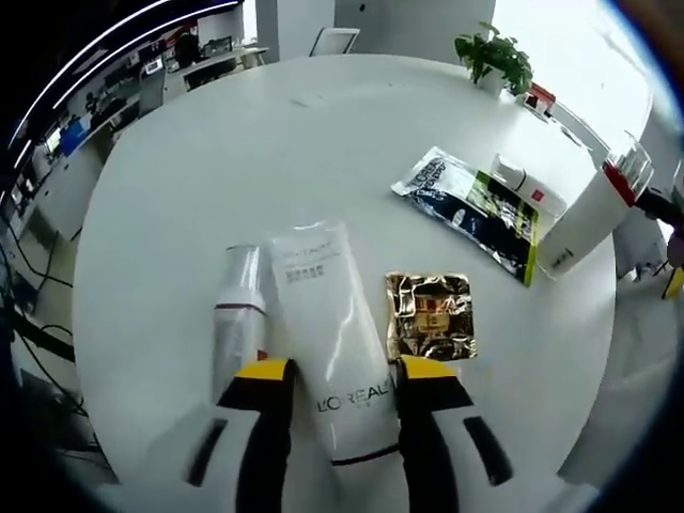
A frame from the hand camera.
If you measured straight from the slim silver bottle near column 236, row 321 to the gold foil packet near column 430, row 313 with a ruler, what would you get?
a) 1200 mm
b) 119 mm
c) 257 mm
d) 555 mm
Answer: b
Distance between the dark sachet near column 470, row 204 and the small white tube near column 525, row 185 please
a) 109 mm
b) 211 mm
Answer: a
closest to cam between the slim silver bottle near column 236, row 321 and the dark sachet near column 470, row 204?
a) the dark sachet
b) the slim silver bottle
Answer: b
Give the depth of the white round table near column 193, row 181 relative to the camera.
a) 692 mm
b) 378 mm
c) 206 mm
Answer: c
For the log: distance between the white round table near column 193, row 181 and the surface at column 495, row 167?
a) 371 mm
b) 177 mm
c) 84 mm
Answer: a
Estimate the camera's range to the gold foil packet near column 430, row 313.
a) 284 mm
b) 140 mm
Answer: b
